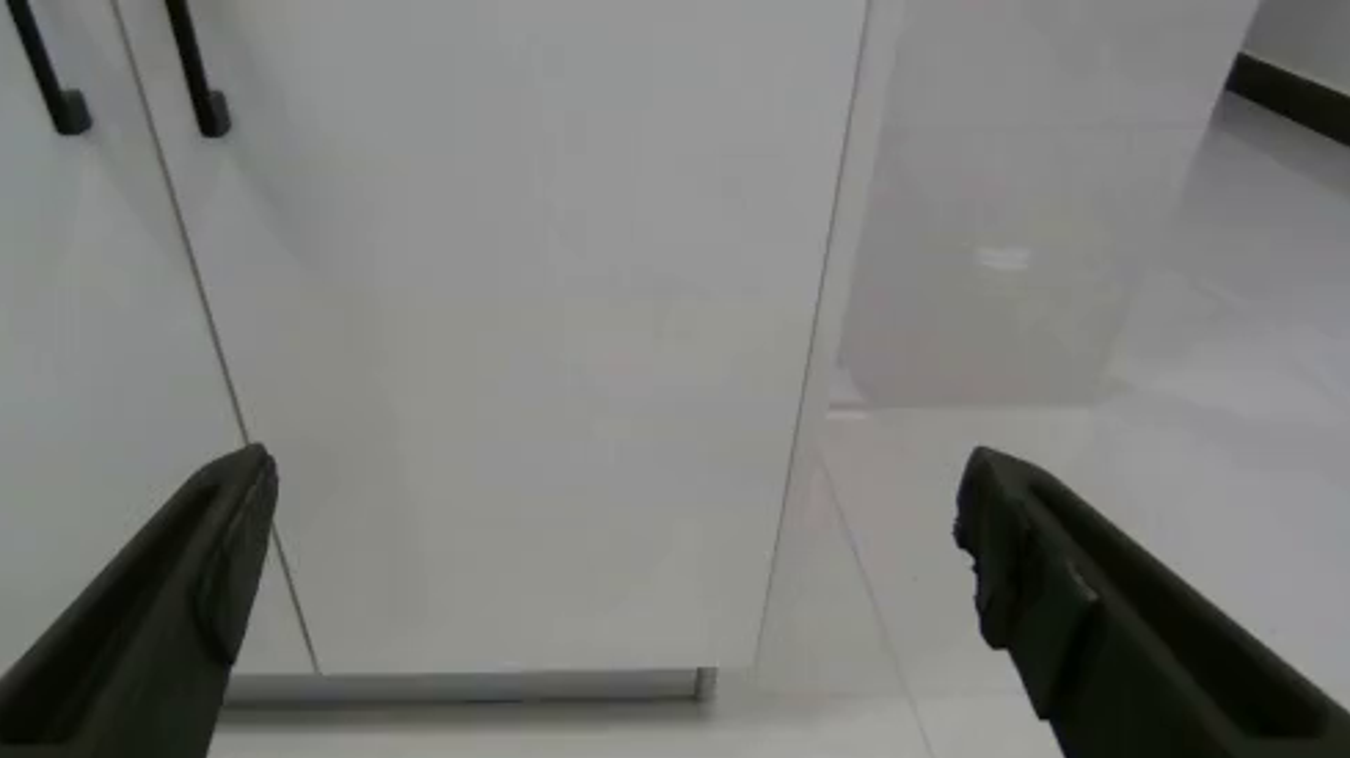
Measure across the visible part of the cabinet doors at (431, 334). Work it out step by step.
Actual span ≈ 37.5 cm
Endpoints: (224, 334), (808, 334)
Span in the image = 808 - 224 = 584 px
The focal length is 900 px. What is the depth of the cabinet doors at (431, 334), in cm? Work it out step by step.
Depth = focal length × actual span / span in the image = 900 × 37.5 / 584 = 57.8 cm
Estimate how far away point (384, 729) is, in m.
0.870
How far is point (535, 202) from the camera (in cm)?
52.0
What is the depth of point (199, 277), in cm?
55.8
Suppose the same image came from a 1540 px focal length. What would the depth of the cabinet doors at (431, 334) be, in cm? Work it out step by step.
Depth = focal length × actual span / span in the image = 1540 × 37.5 / 584 = 98.9 cm
